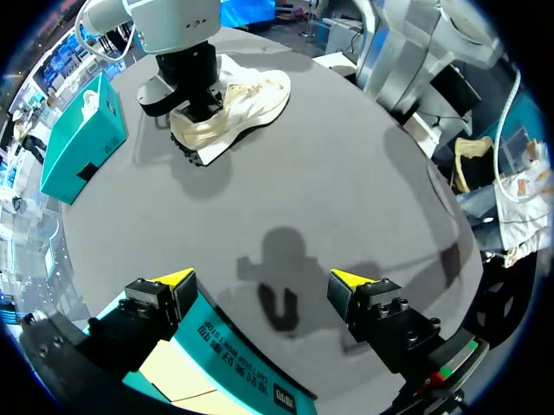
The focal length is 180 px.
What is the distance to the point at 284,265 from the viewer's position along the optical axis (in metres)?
0.29

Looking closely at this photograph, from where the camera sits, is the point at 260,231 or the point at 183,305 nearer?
the point at 183,305

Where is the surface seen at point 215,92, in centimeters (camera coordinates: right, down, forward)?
(-7.9, -16.4, 21.6)

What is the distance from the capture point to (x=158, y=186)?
0.32m

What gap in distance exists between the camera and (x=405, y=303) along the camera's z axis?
6.0 cm

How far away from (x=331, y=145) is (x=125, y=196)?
1.527ft

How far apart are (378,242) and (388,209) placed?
7.1 cm

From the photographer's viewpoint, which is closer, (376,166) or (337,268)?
(337,268)

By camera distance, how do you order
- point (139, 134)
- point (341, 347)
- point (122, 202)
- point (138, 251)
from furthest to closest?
1. point (139, 134)
2. point (122, 202)
3. point (138, 251)
4. point (341, 347)

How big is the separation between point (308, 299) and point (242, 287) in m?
0.11

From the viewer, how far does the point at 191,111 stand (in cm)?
26.4

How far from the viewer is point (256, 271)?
0.928 ft

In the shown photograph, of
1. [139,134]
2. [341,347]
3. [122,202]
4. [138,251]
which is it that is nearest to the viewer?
[341,347]

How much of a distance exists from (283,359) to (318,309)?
0.375 ft

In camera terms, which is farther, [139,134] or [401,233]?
[139,134]

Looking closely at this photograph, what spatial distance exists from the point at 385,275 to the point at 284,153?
30.6cm

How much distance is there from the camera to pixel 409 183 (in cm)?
33.0

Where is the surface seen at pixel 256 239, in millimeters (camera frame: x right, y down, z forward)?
(-24, 52, 297)

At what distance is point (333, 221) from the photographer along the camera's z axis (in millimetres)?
306

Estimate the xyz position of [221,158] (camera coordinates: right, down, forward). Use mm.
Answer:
(-97, -94, 338)

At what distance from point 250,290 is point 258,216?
12.4cm

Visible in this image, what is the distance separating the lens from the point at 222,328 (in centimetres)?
23.0

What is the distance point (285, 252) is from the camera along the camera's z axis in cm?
29.2
